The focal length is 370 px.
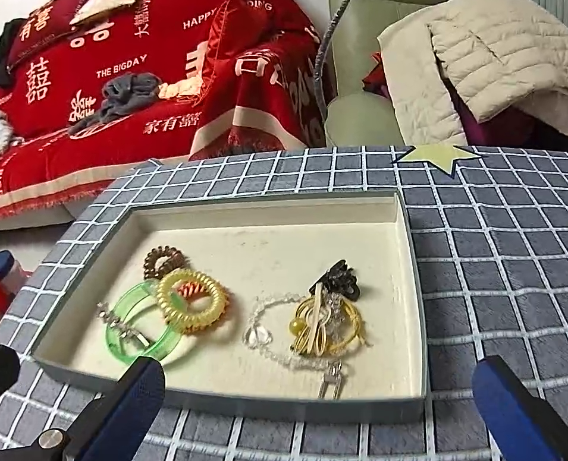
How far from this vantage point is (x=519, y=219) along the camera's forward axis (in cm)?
31.9

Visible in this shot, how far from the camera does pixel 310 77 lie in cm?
124.5

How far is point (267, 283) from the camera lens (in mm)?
301

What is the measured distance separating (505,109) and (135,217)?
2.166ft

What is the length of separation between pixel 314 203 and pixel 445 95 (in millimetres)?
448

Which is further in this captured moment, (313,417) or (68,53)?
(68,53)

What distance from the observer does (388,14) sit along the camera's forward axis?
1.07 metres

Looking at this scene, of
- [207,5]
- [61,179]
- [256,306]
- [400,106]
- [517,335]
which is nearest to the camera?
[517,335]

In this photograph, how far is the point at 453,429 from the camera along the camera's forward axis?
17.4cm

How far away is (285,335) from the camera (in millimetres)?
253

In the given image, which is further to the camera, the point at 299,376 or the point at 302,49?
the point at 302,49

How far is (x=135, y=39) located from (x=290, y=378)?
69.71 inches

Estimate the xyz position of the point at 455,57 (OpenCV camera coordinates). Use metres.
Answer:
(0.322, -0.342, 0.595)

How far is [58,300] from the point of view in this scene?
333 mm

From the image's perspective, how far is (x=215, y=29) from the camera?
106.0cm

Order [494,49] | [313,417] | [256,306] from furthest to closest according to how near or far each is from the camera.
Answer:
1. [494,49]
2. [256,306]
3. [313,417]

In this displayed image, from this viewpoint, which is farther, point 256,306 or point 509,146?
point 509,146

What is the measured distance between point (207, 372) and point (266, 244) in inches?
5.57

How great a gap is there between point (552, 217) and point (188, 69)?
1517mm

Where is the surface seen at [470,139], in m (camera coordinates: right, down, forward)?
(0.344, -0.176, 0.606)

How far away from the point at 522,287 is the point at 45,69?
7.481 ft

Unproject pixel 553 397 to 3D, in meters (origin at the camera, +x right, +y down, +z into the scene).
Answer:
(0.170, 0.105, 0.168)

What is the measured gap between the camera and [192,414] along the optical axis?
21.3 centimetres
